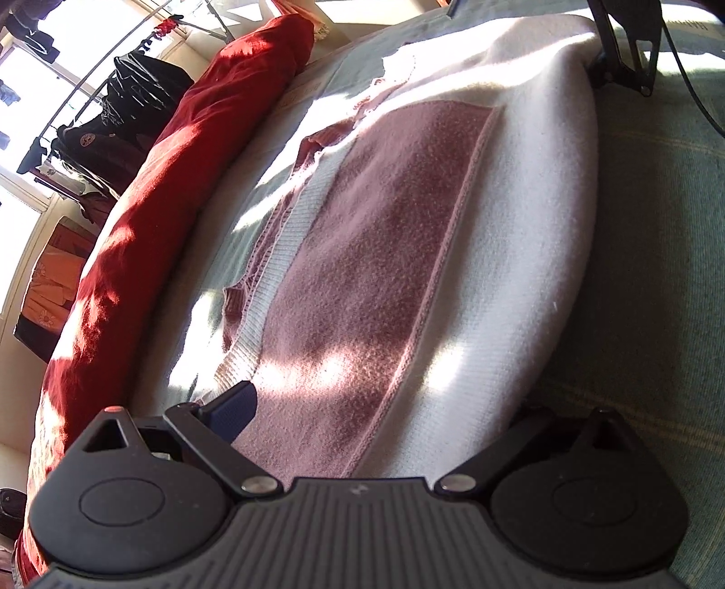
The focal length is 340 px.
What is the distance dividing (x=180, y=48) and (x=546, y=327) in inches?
115.77

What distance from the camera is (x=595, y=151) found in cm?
12.0

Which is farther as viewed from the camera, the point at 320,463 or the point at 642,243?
the point at 320,463

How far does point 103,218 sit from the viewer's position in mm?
1331

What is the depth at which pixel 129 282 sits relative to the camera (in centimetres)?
43.4

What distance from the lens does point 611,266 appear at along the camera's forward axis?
11.9 cm

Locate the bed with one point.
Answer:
[657, 272]

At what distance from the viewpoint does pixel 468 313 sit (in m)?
0.145

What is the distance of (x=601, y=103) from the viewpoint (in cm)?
14.8

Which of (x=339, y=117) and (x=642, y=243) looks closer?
(x=642, y=243)

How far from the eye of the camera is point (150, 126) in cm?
148.5

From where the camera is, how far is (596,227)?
0.129m

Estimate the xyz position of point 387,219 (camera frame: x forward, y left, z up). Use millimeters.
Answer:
(198, -17, 52)

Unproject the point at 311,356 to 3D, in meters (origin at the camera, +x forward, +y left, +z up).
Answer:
(0.199, 0.028, -0.030)

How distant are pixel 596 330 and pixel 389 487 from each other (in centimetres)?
11.1

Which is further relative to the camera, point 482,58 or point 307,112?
point 307,112

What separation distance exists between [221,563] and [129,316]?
1.695 ft

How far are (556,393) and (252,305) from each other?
227mm
